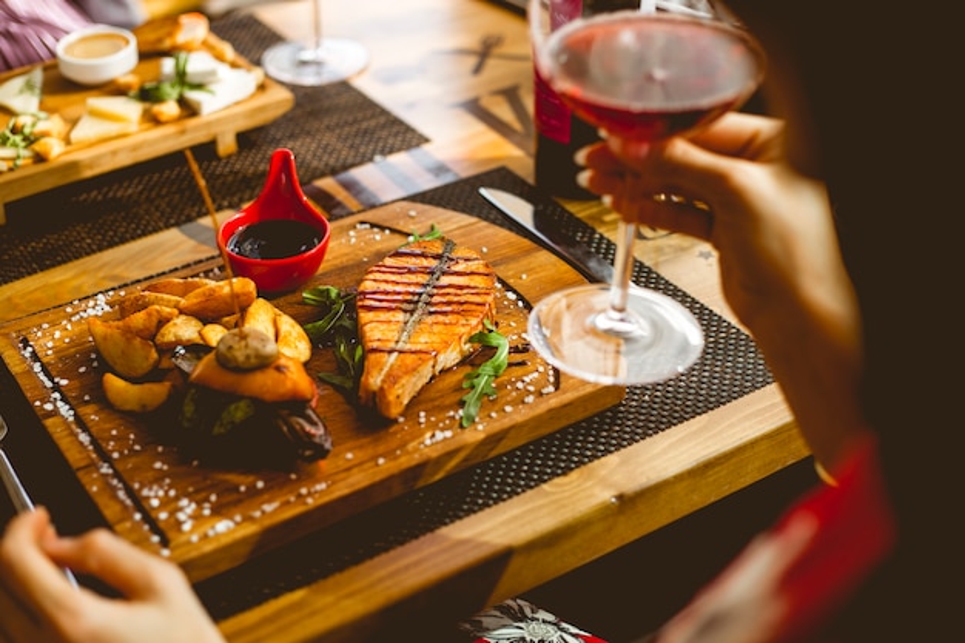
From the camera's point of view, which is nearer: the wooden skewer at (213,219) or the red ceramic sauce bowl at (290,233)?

The wooden skewer

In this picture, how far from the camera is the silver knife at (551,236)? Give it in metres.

1.173 m

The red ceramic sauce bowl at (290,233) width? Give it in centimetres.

7.2 cm

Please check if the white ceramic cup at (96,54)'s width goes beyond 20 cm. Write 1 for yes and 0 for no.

0

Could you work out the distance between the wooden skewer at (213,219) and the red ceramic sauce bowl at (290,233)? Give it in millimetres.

153 mm

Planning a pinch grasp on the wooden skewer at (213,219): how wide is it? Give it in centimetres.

0.3 cm

